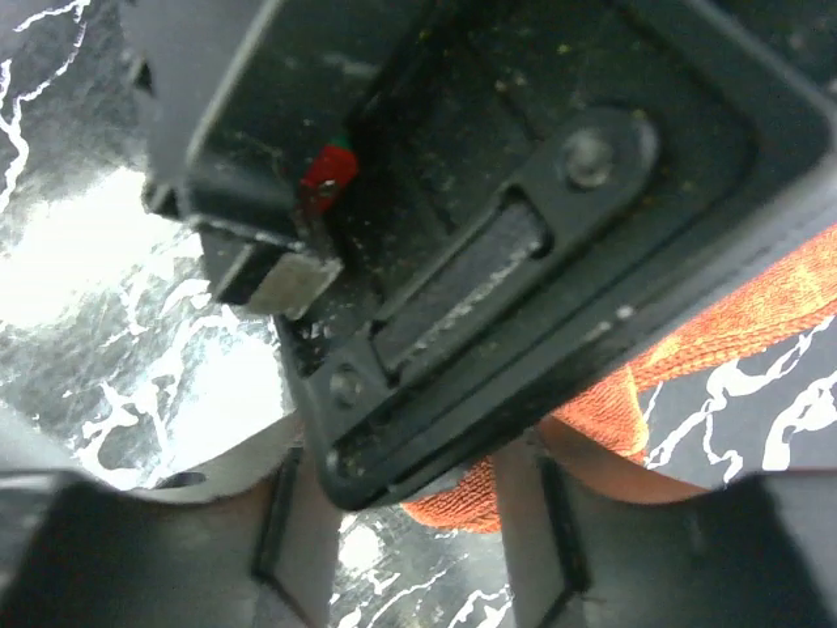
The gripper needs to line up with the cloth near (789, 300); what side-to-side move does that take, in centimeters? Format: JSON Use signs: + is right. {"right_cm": 13.5}
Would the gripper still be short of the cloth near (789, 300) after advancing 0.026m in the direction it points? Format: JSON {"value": true}
